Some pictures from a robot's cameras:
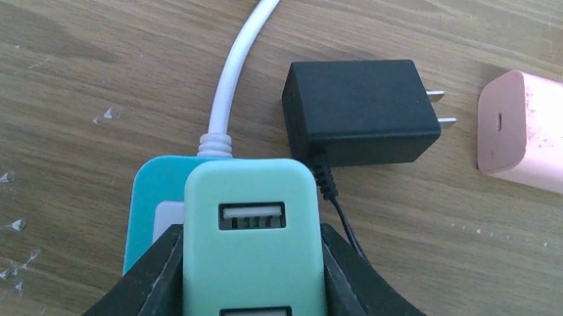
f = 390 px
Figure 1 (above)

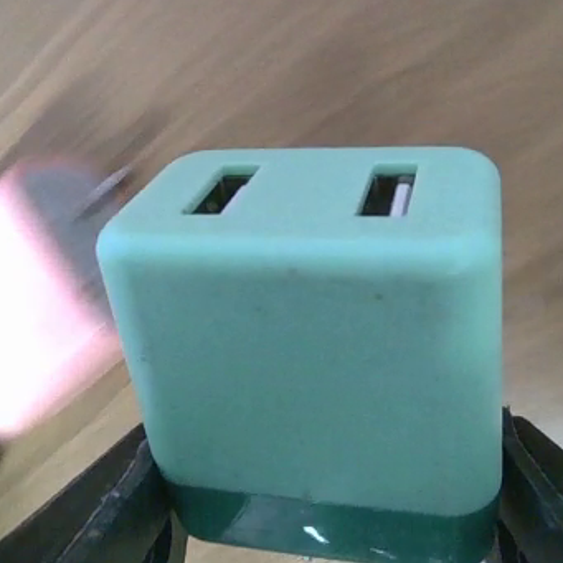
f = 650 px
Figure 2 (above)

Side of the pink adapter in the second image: left.
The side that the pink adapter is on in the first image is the right.
